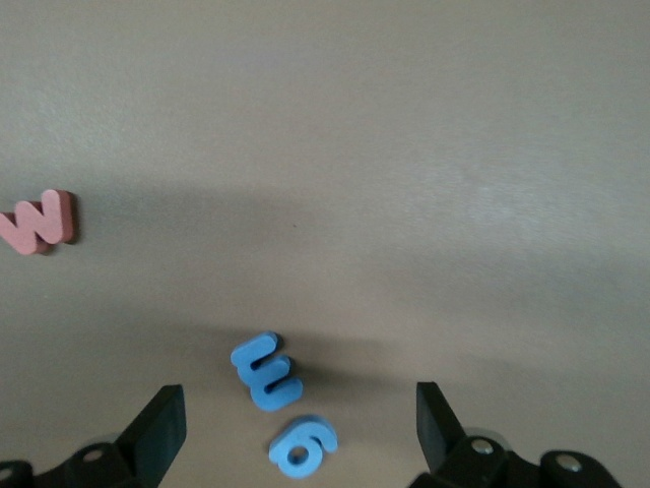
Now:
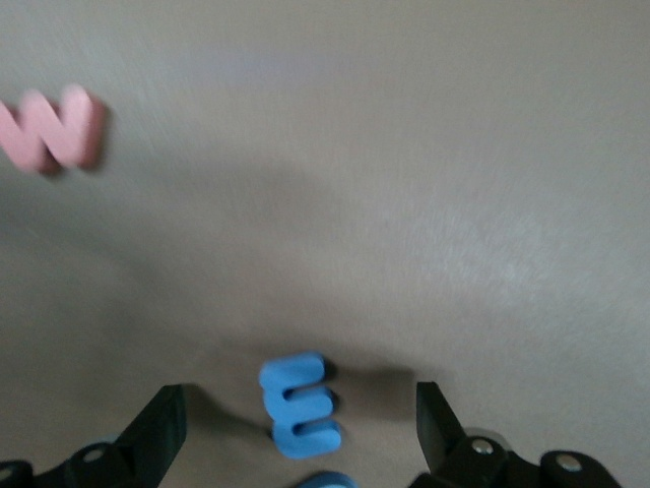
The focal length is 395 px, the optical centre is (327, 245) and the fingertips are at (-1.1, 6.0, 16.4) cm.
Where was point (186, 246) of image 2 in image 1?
[159, 278]
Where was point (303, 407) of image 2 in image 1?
[267, 372]
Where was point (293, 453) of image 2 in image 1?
[268, 407]
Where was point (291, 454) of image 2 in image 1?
[268, 408]
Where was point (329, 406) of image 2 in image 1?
[287, 368]
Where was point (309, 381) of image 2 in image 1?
[267, 353]
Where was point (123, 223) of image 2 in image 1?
[107, 273]
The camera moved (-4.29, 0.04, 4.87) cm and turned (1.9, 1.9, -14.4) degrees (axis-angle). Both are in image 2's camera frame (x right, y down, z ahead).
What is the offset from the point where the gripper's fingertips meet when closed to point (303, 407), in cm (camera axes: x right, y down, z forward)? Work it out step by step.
Match in image 1: (267, 372)
Lens distortion: small
With the camera's turn undone = (267, 372) rotated by (-1.9, -1.9, 14.4) degrees = (221, 366)
Disparity in x = 221 - 303 = -82 px
Pixels from centre = 221 - 327 = -106 px
Depth = (focal length · move right - pixels from centre · move ahead) / disparity = (395 · (-4.29) - (-106) · 4.87) / (-82) = (-1694.55 - (-516.22)) / (-82) = -1178.33 / (-82) = 14.4 cm
Right of the camera = (x - centre x) · depth / focal length = (303 - 327) · 14.4 / 395 = -0.9 cm
Down from the camera = (y - centre y) · depth / focal length = (407 - 245) · 14.4 / 395 = 5.9 cm
Offset = (right, down, depth) - fingertips = (-0.9, 5.9, 14.4) - (-1.1, 6.0, 16.4) = (0.2, -0.1, -2.0) cm
Between the fingers? yes
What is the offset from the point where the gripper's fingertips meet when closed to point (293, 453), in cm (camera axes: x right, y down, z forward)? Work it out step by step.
Match in image 1: (268, 407)
Lens distortion: small
With the camera's turn undone = (268, 407) rotated by (-1.9, -1.9, 14.4) degrees = (213, 402)
Disparity in x = 213 - 293 = -80 px
Pixels from centre = 213 - 327 = -114 px
Depth = (focal length · move right - pixels from centre · move ahead) / disparity = (395 · (-4.29) - (-114) · 4.87) / (-80) = (-1694.55 - (-555.18)) / (-80) = -1139.37 / (-80) = 14.2 cm
Right of the camera = (x - centre x) · depth / focal length = (293 - 327) · 14.2 / 395 = -1.2 cm
Down from the camera = (y - centre y) · depth / focal length = (453 - 245) · 14.2 / 395 = 7.5 cm
Offset = (right, down, depth) - fingertips = (-1.2, 7.5, 14.2) - (-1.1, 6.0, 16.4) = (-0.1, 1.5, -2.2) cm
Between the fingers? maybe
